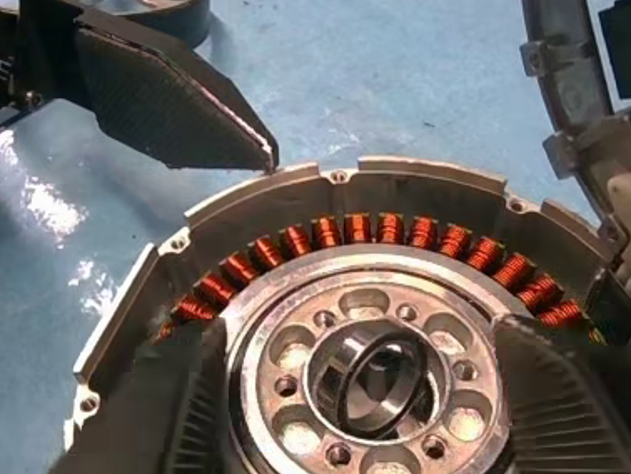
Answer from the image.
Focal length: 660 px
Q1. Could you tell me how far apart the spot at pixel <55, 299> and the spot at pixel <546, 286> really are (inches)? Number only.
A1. 4.4

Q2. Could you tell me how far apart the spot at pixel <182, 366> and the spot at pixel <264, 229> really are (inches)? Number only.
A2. 1.9

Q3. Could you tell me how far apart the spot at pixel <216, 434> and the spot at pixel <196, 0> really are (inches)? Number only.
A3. 6.2

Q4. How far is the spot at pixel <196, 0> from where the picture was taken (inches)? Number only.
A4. 8.2

